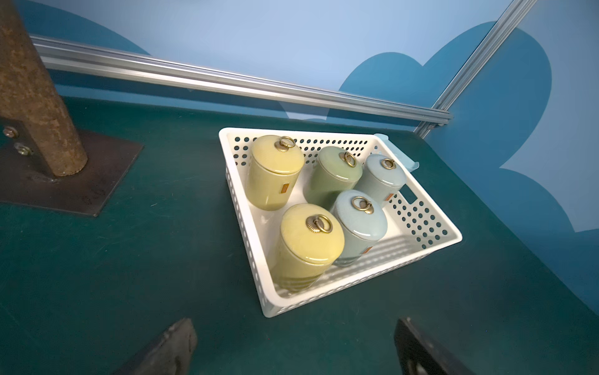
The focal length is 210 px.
Q: If the left and right halves of the photo were swapped, would the part of the white basket seen at column 402, row 247 end up in the left half?
A: yes
Q: Would tapping the white basket seen at column 402, row 247 from the left move it closer to the middle of the image?
A: no
